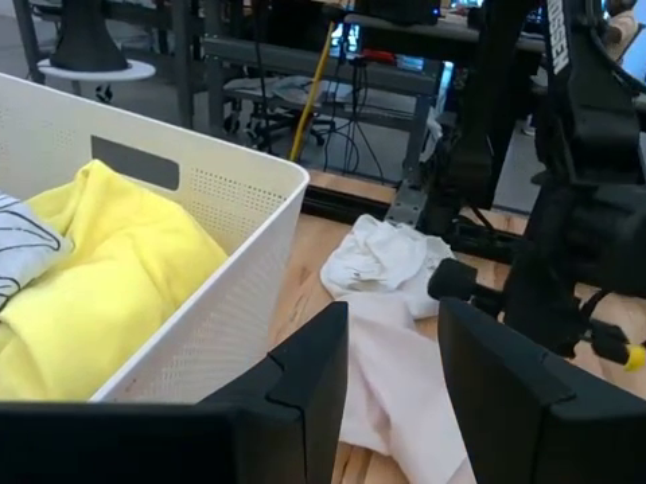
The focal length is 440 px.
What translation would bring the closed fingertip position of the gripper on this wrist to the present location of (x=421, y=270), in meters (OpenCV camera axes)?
(0.113, 0.018, 0.462)

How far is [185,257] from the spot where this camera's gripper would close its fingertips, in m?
0.22

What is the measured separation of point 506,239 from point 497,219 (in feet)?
0.30

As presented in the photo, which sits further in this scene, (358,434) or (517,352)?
(358,434)

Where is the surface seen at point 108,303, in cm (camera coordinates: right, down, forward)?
(-11.7, 3.4, 24.8)

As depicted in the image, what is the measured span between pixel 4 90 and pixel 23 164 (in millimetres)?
58

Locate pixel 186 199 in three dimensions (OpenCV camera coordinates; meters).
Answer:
(-0.108, -0.034, 0.358)

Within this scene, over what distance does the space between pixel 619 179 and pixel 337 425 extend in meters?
0.34

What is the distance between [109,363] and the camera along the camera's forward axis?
23.2 centimetres

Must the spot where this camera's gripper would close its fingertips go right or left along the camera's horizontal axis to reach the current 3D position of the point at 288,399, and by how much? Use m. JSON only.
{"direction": "left", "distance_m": 0.023}

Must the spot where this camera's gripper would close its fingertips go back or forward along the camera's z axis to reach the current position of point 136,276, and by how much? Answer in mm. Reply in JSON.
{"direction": "forward", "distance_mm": 163}

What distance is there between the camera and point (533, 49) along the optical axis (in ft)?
2.87

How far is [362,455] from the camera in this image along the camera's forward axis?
366mm

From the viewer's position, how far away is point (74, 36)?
179.2cm

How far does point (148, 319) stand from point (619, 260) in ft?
1.02

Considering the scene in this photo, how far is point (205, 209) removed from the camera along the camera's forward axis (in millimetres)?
356

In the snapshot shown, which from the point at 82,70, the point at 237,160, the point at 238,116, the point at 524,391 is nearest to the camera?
the point at 524,391

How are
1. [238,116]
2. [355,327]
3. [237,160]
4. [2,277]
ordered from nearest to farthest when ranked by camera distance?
[2,277] < [237,160] < [355,327] < [238,116]

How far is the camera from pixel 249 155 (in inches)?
12.83

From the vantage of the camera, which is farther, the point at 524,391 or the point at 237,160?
the point at 237,160

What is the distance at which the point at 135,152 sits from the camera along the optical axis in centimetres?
35.2

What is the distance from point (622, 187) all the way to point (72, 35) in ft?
6.77

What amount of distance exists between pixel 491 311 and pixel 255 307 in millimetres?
236

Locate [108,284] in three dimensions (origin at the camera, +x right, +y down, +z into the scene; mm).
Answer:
(-121, 24, 257)

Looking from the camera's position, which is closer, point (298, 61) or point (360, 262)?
point (360, 262)

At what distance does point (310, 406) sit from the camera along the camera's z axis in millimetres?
61

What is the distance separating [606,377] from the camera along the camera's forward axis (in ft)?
1.51
